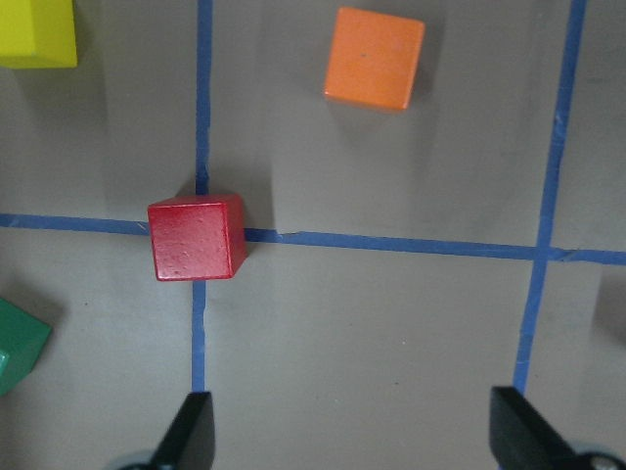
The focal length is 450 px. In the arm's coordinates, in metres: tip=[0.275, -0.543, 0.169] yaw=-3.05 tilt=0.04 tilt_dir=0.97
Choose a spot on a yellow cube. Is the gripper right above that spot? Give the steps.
Yellow cube: pixel (37, 39)
Where the gripper would land: (339, 282)
Error right in the image ≈ -0.175 m
Error up in the image ≈ 0.162 m
Image right, in the arm's axes = (cos(yaw), sin(yaw)) = (cos(-3.05), sin(-3.05)) = (-0.996, -0.091)
Image up, in the arm's axes = (-sin(yaw), cos(yaw)) = (0.091, -0.996)
Move = error right × image right + error up × image up = -0.175 × (-0.996, -0.091) + 0.162 × (0.091, -0.996) = (0.189, -0.145) m
Target = tip + move = (0.275, -0.543) + (0.189, -0.145) = (0.464, -0.688) m
Length of the move = √(0.189² + (-0.145)²) = 0.238 m
Lined up (within 0.02 m)? 0.238 ≥ 0.02, so no
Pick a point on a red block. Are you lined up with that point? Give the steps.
Red block: pixel (197, 230)
Where the gripper would land: (339, 282)
Error right in the image ≈ -0.086 m
Error up in the image ≈ 0.047 m
Image right, in the arm's axes = (cos(yaw), sin(yaw)) = (cos(-3.05), sin(-3.05)) = (-0.996, -0.091)
Image up, in the arm's axes = (-sin(yaw), cos(yaw)) = (0.091, -0.996)
Move = error right × image right + error up × image up = -0.086 × (-0.996, -0.091) + 0.047 × (0.091, -0.996) = (0.090, -0.039) m
Target = tip + move = (0.275, -0.543) + (0.090, -0.039) = (0.365, -0.582) m
Length of the move = √(0.090² + (-0.039)²) = 0.098 m
Lined up (within 0.02 m)? 0.098 ≥ 0.02, so no
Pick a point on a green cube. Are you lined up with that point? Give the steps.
Green cube: pixel (24, 333)
Where the gripper would land: (339, 282)
Error right in the image ≈ -0.227 m
Error up in the image ≈ -0.029 m
Image right, in the arm's axes = (cos(yaw), sin(yaw)) = (cos(-3.05), sin(-3.05)) = (-0.996, -0.091)
Image up, in the arm's axes = (-sin(yaw), cos(yaw)) = (0.091, -0.996)
Move = error right × image right + error up × image up = -0.227 × (-0.996, -0.091) + (-0.029) × (0.091, -0.996) = (0.223, 0.050) m
Target = tip + move = (0.275, -0.543) + (0.223, 0.050) = (0.498, -0.493) m
Length of the move = √(0.223² + 0.050²) = 0.229 m
Lined up (within 0.02 m)? 0.229 ≥ 0.02, so no
